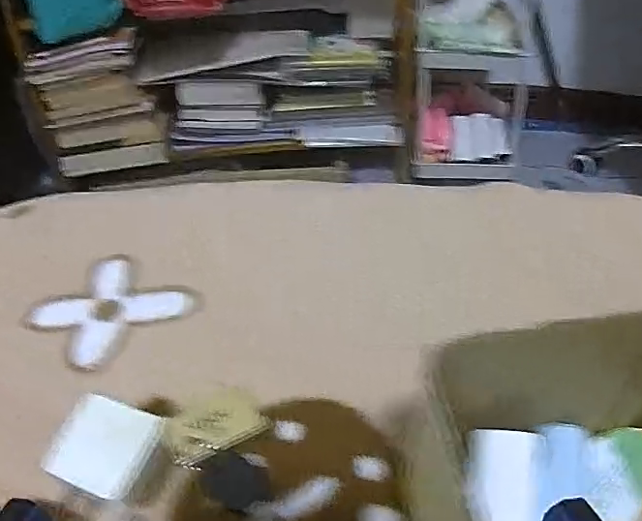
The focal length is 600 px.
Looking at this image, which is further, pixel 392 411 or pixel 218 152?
pixel 218 152

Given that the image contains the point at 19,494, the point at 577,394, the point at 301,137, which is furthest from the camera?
the point at 301,137

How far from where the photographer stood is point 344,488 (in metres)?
0.28

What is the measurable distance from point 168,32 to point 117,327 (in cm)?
84.4

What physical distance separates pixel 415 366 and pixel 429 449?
120 millimetres

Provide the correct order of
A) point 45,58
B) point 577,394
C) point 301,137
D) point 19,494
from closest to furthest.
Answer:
point 577,394, point 19,494, point 45,58, point 301,137

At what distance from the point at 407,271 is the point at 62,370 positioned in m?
0.23

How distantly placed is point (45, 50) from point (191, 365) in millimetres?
849

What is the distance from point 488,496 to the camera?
8.54 inches

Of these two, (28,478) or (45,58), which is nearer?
(28,478)

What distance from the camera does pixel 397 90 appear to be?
1.10 m

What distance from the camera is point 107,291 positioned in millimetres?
391

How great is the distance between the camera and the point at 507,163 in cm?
113.5

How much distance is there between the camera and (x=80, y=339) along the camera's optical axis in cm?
35.8

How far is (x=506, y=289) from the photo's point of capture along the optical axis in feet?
1.26

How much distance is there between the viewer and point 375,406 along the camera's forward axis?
1.037 feet

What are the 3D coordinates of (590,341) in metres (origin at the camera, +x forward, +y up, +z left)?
(0.224, -0.030, -0.109)

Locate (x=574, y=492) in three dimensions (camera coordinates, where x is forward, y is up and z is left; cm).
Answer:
(23.6, -10.0, -11.5)

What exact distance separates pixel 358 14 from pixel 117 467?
97.3 cm

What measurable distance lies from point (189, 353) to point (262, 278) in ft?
0.25

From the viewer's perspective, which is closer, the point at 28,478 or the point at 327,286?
the point at 28,478

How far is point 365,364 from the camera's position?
337 mm

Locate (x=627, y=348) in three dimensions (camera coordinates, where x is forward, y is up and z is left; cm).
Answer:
(23.3, -3.4, -13.3)
